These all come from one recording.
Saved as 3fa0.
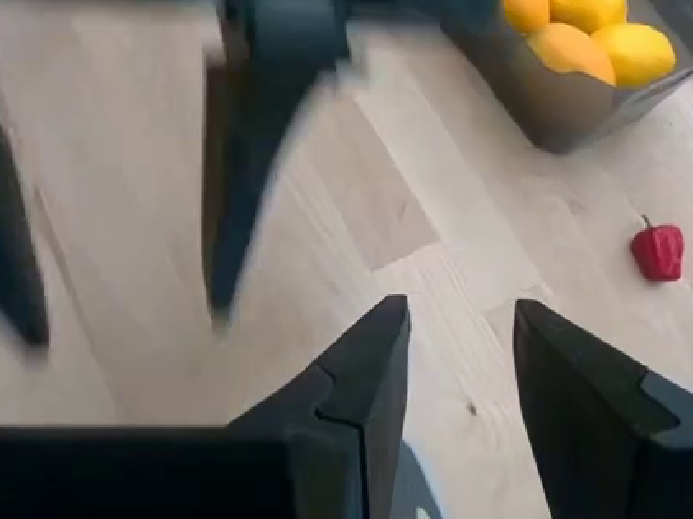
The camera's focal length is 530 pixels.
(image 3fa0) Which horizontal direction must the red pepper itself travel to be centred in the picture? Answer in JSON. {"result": "left"}
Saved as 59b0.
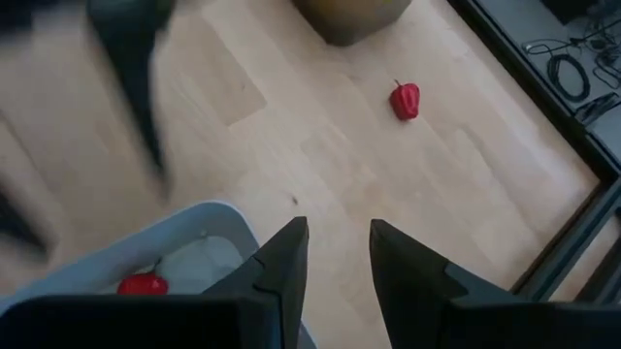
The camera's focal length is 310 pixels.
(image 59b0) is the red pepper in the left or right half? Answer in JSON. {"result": "right"}
